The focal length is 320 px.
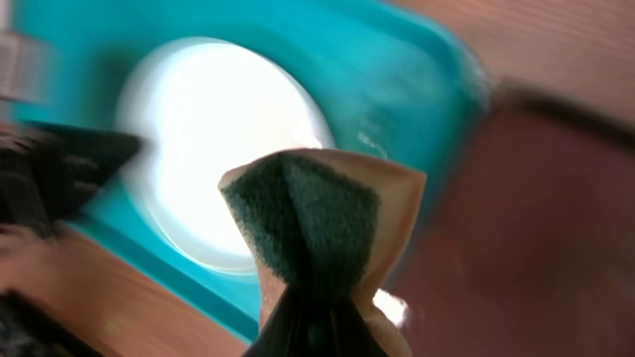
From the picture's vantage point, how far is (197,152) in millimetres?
281

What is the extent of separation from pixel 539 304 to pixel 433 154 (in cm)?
12.7

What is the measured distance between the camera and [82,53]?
0.977 ft

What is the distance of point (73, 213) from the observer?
221mm

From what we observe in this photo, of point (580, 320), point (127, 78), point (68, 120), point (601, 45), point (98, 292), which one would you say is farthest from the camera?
point (98, 292)

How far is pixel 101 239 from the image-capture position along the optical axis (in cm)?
34.6

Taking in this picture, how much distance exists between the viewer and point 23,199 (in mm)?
194

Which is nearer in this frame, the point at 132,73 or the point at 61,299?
the point at 132,73

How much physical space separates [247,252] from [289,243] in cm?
21.7

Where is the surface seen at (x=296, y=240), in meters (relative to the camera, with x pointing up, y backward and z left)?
(-0.017, -0.085, 0.005)

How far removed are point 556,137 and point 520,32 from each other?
0.07 metres

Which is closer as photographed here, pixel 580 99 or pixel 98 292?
pixel 580 99

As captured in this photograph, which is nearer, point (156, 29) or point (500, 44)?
point (500, 44)

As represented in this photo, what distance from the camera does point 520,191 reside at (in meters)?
0.21

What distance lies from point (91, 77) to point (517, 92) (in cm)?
35.3

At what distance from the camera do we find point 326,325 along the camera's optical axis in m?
0.07

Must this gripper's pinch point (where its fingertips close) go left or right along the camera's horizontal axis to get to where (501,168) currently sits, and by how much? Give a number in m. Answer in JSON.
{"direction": "right", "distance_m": 0.121}

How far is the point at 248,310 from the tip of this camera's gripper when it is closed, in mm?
238

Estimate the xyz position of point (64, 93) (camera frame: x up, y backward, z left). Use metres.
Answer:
(0.083, -0.317, 0.248)

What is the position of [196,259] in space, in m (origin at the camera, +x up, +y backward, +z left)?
(-0.079, -0.309, 0.113)

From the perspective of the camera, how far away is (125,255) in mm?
338

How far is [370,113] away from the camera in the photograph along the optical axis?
0.23 metres

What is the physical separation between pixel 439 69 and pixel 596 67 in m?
0.09

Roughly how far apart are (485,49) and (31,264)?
1.802 ft

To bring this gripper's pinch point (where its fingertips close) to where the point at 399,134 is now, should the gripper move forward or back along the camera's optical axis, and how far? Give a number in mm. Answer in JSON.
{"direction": "forward", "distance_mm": 128}

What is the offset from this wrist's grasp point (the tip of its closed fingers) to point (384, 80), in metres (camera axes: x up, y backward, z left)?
(0.100, -0.123, -0.048)

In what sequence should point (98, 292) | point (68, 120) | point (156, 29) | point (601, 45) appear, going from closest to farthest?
point (601, 45)
point (156, 29)
point (68, 120)
point (98, 292)
